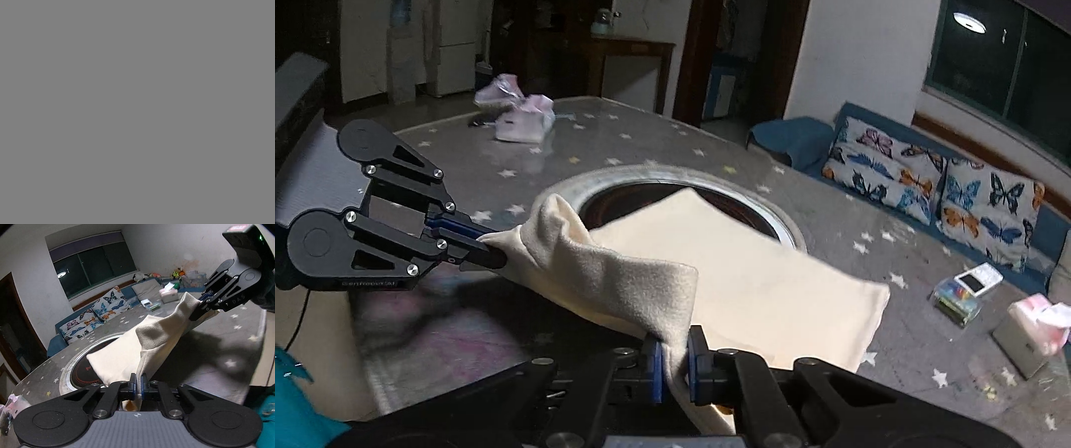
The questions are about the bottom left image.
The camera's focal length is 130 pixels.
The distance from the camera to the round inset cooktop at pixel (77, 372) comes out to 366 mm.
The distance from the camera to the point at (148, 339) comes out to 165 mm.
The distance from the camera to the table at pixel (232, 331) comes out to 259 mm.
